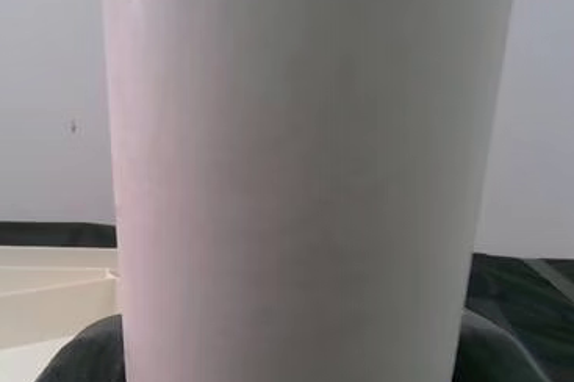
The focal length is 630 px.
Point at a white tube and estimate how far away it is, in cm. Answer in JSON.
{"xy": [307, 50], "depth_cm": 5.3}
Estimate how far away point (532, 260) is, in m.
0.578
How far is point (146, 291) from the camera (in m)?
0.061
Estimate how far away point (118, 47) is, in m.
0.059
